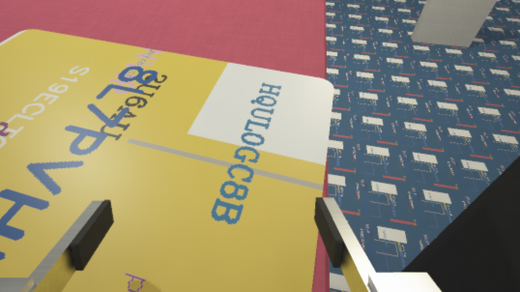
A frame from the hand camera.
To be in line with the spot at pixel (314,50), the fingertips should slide 6.9 cm to the right.
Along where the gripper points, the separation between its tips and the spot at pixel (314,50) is 14.4 cm.
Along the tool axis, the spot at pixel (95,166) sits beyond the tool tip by 4.2 cm.
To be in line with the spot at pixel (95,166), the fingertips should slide 6.3 cm to the left.
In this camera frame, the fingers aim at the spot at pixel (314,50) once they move up.
